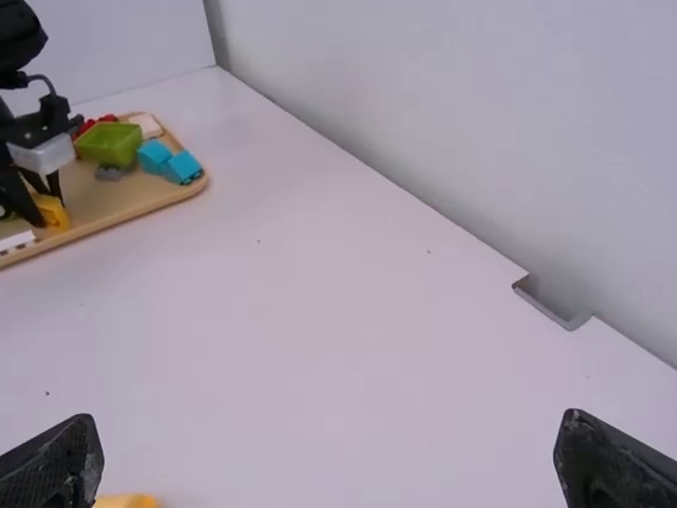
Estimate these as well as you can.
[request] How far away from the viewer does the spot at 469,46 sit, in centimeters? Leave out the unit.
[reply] 43.0
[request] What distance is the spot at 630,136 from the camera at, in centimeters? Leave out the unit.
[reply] 34.3
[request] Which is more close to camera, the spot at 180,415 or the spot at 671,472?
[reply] spot at 671,472
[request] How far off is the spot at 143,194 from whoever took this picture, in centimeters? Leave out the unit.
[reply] 55.5
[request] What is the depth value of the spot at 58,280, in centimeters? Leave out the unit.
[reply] 44.9
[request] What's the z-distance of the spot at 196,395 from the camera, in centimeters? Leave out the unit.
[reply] 34.7
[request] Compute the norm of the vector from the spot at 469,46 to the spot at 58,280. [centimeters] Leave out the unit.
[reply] 44.9
